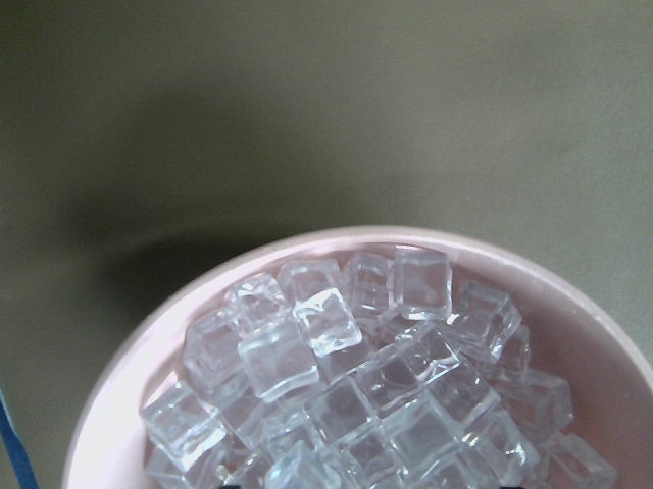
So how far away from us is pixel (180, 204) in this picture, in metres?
I'd estimate 0.235 m.
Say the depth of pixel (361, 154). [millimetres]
The depth is 231 mm.
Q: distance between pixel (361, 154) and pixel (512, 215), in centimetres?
Roughly 8.1 cm in a straight line.
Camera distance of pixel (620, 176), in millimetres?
About 230 mm.
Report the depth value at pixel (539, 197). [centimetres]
Around 23.2 cm.
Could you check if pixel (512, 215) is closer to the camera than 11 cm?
no
